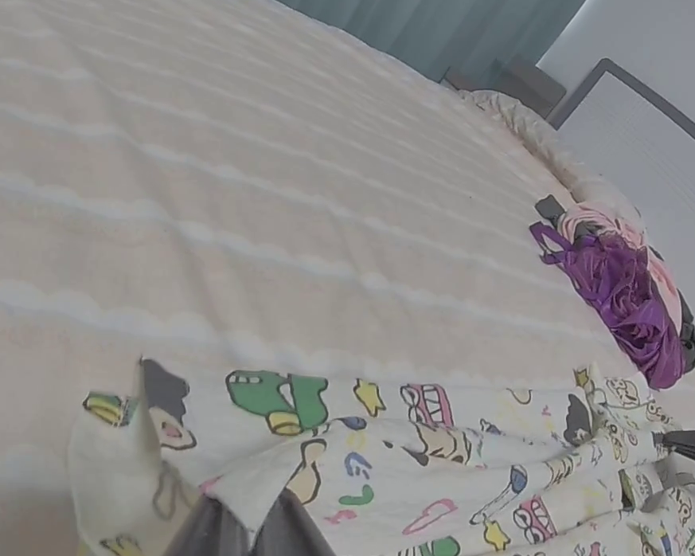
Range to the surface at (155, 147)?
(A) 11 inches (B) 6 inches (C) 19 inches
-> A
Can you measure the surface at (460, 204) to the surface at (113, 280)?
(A) 9 inches (B) 2 inches (C) 4 inches (D) 18 inches
-> D
Depth estimate for the surface at (113, 280), please.
(A) 14 inches (B) 7 inches
-> B
Could you figure out which of the surface at (50, 523) and the surface at (34, 336) is farther away?
(A) the surface at (34, 336) (B) the surface at (50, 523)
-> A
